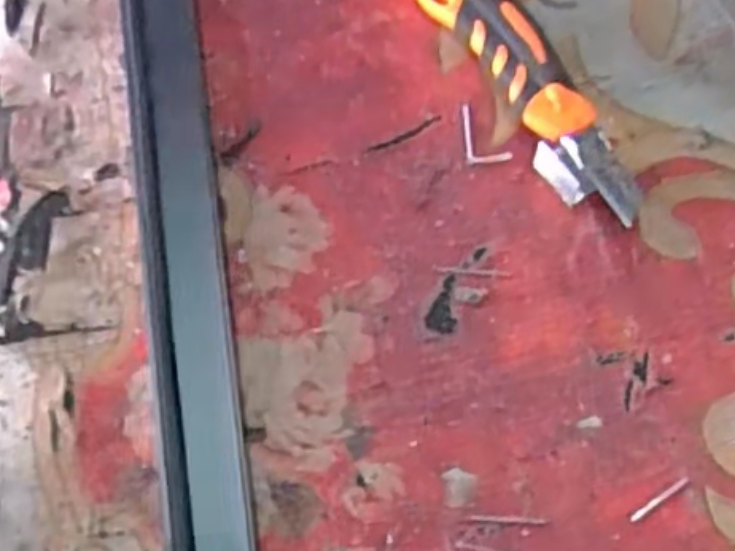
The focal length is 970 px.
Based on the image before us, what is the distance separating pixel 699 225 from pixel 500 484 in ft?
0.575

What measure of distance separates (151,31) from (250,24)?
0.056m

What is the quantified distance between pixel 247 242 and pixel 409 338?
0.099m

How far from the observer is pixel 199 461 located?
47.0 cm

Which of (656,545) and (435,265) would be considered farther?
(435,265)

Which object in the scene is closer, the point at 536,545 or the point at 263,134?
the point at 536,545

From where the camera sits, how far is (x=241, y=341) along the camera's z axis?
0.494 metres

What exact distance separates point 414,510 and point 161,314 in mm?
163

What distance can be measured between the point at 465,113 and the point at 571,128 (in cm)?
6.0

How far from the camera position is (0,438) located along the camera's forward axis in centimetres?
47.4

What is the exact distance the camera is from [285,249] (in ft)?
1.666

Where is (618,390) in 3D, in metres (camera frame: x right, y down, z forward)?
(0.125, 0.058, 0.483)

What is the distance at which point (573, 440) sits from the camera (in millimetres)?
474

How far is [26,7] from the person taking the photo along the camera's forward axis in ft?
1.827

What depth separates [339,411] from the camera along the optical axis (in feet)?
1.567

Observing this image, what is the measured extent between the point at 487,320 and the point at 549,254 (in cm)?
4.9

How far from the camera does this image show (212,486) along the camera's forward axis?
1.528 ft

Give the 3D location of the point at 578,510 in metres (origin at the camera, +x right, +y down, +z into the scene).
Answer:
(0.101, 0.112, 0.462)

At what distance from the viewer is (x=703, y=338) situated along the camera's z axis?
0.491 metres

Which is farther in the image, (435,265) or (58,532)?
(435,265)

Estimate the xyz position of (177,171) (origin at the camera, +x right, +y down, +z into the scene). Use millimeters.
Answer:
(-103, -56, 523)
